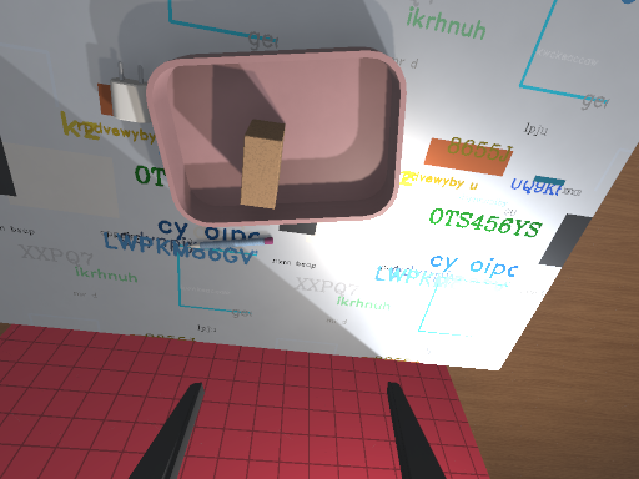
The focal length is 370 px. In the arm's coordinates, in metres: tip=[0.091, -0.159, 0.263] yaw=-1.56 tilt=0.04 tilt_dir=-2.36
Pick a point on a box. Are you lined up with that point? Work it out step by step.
Box: pixel (261, 164)
Going straight down, the gripper lands at: (304, 126)
Gap right in the picture: about -0.042 m
Gap up in the picture: about -0.020 m
Picture right, in the arm's axes = (cos(yaw), sin(yaw)) = (cos(-1.56), sin(-1.56)) = (0.011, -1.000)
Picture up, in the arm's axes = (-sin(yaw), cos(yaw)) = (1.000, 0.011)
Move = gap right * picture right + gap up * picture up = -0.042 * (0.011, -1.000) + (-0.020) * (1.000, 0.011) = (-0.020, 0.042) m
Goal = tip + move = (0.091, -0.159) + (-0.020, 0.042) = (0.071, -0.117) m
Length of the move = sqrt((-0.020)^2 + 0.042^2) = 0.047 m
Lined up (within 0.02 m)? 0.047 >= 0.02, so no
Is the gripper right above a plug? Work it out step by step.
Plug: pixel (130, 97)
Going straight down, the gripper lands at: (304, 126)
Gap right in the picture: about -0.174 m
Gap up in the picture: about 0.037 m
Picture right, in the arm's axes = (cos(yaw), sin(yaw)) = (cos(-1.56), sin(-1.56)) = (0.011, -1.000)
Picture up, in the arm's axes = (-sin(yaw), cos(yaw)) = (1.000, 0.011)
Move = gap right * picture right + gap up * picture up = -0.174 * (0.011, -1.000) + 0.037 * (1.000, 0.011) = (0.035, 0.174) m
Goal = tip + move = (0.091, -0.159) + (0.035, 0.174) = (0.126, 0.015) m
Length of the move = sqrt(0.035^2 + 0.174^2) = 0.177 m
Lined up (within 0.02 m)? 0.177 >= 0.02, so no
